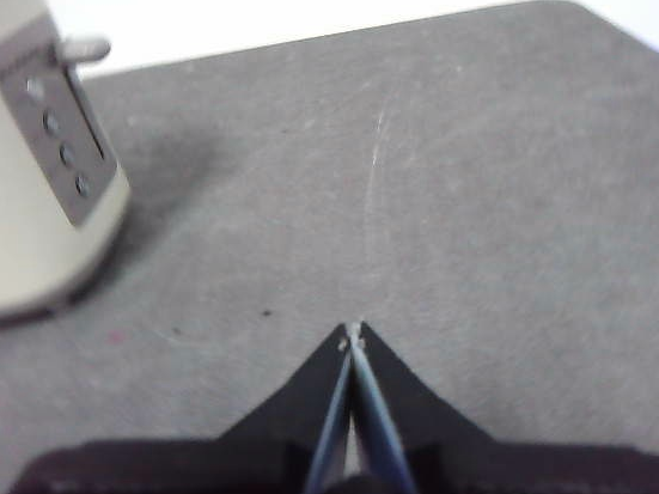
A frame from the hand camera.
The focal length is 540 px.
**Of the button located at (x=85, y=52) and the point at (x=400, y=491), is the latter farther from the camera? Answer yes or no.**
No

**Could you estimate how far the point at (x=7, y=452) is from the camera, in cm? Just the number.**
27.3

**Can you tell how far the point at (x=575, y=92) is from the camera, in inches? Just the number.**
18.3

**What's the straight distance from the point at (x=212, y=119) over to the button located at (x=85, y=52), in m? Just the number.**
0.233

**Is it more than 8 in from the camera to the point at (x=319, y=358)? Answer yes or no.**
No

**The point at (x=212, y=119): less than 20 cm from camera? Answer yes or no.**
No

